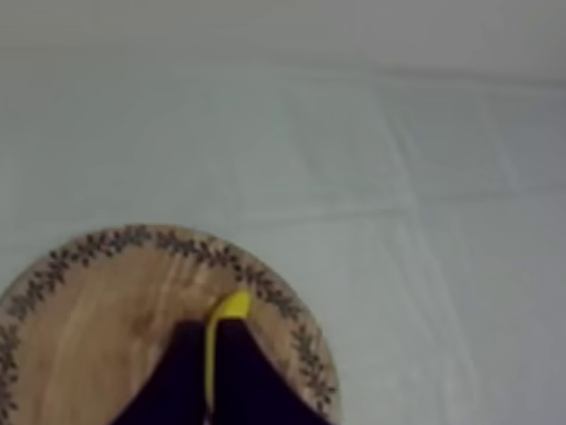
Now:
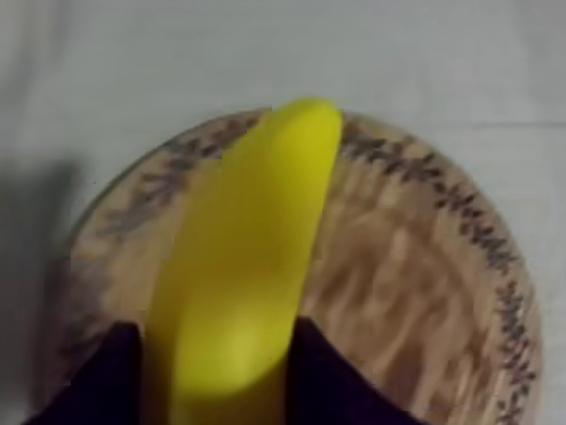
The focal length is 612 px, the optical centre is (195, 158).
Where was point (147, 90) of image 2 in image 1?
[33, 221]
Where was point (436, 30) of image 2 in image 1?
[231, 166]
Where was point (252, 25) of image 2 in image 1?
[99, 176]
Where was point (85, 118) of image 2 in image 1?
out of view
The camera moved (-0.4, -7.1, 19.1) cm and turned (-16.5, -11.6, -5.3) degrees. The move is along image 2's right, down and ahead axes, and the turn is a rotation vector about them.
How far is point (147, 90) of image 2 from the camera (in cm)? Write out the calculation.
In image 1: (33, 221)
Lens distortion: too large to triangulate
Depth by eye ≈ 38.1 cm
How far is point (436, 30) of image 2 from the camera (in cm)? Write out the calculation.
In image 1: (231, 166)
Lens distortion: too large to triangulate
Depth by eye ≈ 43.3 cm
